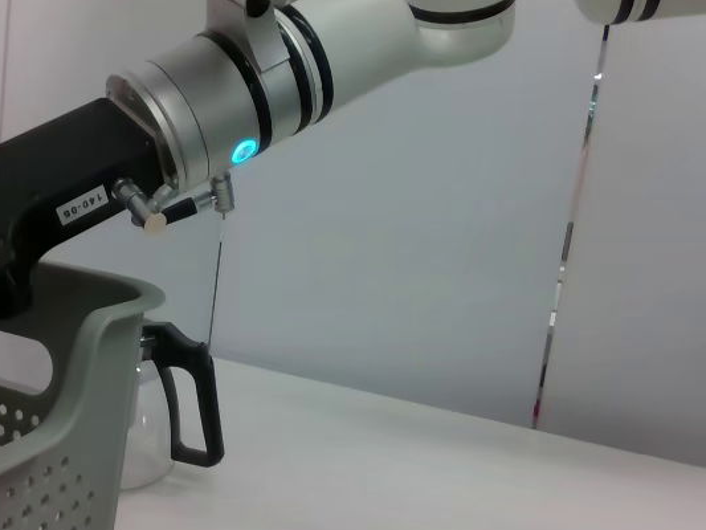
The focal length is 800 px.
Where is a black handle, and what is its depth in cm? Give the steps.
Position in the image: (174, 350)
Edge pixels: (174, 326), (205, 467)
Size in the image = sqrt((205 - 174)^2 + (467 - 326)^2) = 144 px
Actual size: about 11.0 cm
Distance = focal length * actual size / size in the image = 800 * 11.0 / 144 = 61.1 cm
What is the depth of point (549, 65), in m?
0.87
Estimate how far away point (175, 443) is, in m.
0.61
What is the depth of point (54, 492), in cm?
28.3
